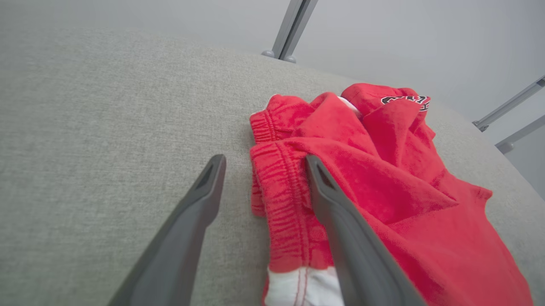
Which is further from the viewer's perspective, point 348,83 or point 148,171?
point 348,83

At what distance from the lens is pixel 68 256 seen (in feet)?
0.32

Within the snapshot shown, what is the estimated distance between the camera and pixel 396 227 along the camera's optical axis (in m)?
0.16

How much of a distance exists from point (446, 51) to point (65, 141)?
0.91 m

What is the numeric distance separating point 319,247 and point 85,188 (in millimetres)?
132

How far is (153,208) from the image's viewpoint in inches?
4.79

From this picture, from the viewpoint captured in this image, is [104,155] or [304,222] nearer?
[304,222]

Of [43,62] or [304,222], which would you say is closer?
[304,222]

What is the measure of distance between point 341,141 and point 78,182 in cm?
17.2

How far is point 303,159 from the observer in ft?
0.39

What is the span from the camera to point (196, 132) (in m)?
0.17

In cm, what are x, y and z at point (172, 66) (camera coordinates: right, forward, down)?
(-10.0, 21.0, -8.2)

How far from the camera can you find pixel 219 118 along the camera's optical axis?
18.3 cm

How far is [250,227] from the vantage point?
0.438 ft

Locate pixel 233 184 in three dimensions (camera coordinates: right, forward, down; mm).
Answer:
(-27, 148, 27)

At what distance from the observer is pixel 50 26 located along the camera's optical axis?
7.67 inches

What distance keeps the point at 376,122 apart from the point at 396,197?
8.5cm
